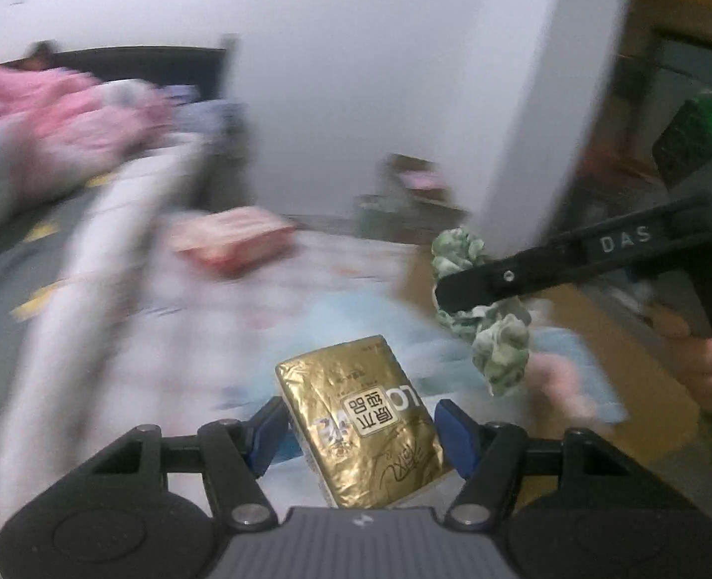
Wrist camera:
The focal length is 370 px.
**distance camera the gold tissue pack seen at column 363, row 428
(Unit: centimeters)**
About 13.2 centimeters from the camera.

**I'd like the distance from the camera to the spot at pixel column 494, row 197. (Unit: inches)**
66.3 inches, roughly.

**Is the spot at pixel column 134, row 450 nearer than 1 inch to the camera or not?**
no

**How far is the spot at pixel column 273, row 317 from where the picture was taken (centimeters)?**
Roughly 46.4 centimeters from the viewpoint.

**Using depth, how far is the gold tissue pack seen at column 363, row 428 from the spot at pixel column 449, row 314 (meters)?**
My estimate is 0.085 meters.

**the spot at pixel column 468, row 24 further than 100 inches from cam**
no

